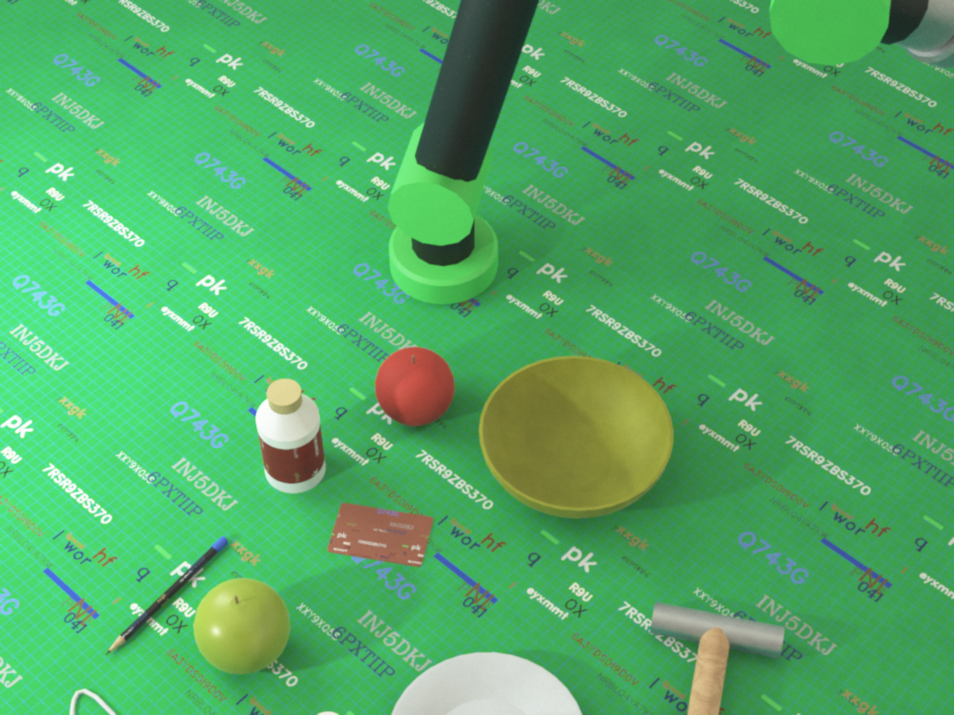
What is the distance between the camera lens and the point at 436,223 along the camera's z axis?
1608mm

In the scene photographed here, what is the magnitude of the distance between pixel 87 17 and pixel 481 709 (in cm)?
101.3

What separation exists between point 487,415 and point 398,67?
545 millimetres

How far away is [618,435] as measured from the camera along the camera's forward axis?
5.157 ft

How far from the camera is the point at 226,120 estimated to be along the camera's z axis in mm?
1863

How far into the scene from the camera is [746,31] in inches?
76.96

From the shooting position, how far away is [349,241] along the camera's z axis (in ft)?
5.720

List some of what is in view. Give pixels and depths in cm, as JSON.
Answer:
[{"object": "card", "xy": [381, 535], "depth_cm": 151.0}, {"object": "bowl", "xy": [575, 436], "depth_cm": 157.5}]

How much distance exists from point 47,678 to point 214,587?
0.522 ft

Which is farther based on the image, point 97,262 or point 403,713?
point 97,262

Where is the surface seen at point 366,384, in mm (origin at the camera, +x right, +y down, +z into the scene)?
(-106, 26, 1622)

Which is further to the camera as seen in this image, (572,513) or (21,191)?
(21,191)

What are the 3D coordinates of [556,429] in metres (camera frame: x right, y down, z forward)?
(0.074, 0.067, 1.580)

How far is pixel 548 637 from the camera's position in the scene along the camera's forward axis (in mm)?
1442

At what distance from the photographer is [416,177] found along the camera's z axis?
157.7 centimetres

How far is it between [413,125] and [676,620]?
2.252 ft

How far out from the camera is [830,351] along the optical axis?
5.395ft

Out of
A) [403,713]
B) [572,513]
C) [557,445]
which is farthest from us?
[557,445]
